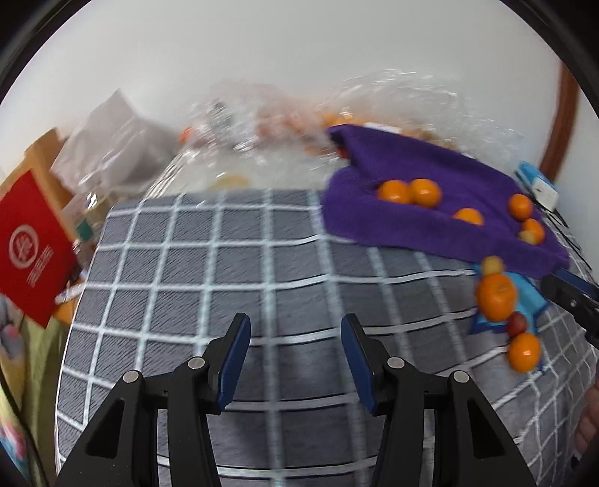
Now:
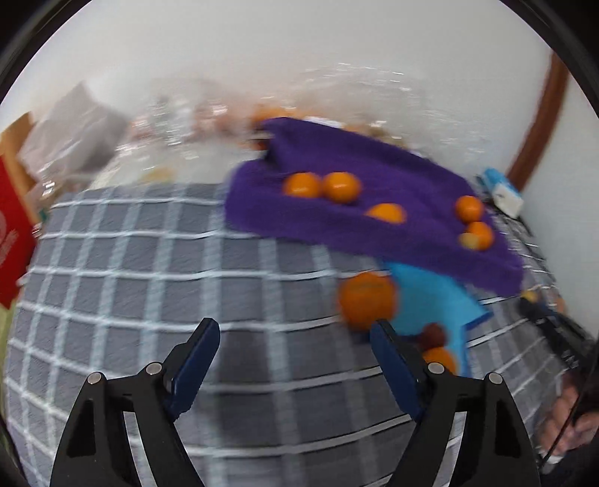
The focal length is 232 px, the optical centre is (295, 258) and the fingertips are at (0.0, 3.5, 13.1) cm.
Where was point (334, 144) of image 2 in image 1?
[401, 150]
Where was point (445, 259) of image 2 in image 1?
[516, 255]
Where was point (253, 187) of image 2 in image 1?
[360, 195]
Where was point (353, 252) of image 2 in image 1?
[444, 254]
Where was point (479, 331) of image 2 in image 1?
[544, 318]
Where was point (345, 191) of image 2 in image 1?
[430, 197]
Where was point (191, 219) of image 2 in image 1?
[288, 226]
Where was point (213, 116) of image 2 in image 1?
[278, 122]
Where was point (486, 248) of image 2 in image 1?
[541, 243]
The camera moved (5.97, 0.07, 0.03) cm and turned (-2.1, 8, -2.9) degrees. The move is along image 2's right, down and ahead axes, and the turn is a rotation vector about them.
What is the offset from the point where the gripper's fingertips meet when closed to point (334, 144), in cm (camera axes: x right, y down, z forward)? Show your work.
Match in image 1: (401, 150)
Lens distortion: too large to triangulate
Depth ≈ 30.1 cm
Right of the camera ≈ 5.6 cm
Down from the camera ≈ -16.5 cm
Offset = (right, down, depth) − fingertips = (5.6, -16.5, 30.1) − (0.0, 3.5, 13.1) = (5.6, -20.0, 17.0) cm
Between the fingers? no
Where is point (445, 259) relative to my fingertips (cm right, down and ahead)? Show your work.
Match in image 1: (516, 255)
Lens distortion: too large to triangulate
Depth ≈ 18.3 cm
Right of the camera ≈ 14.0 cm
Down from the camera ≈ 0.1 cm
Offset = (right, down, depth) − fingertips = (14.0, 0.1, 18.3) − (0.0, 3.5, 13.1) = (14.0, -3.4, 5.2) cm
Between the fingers? no
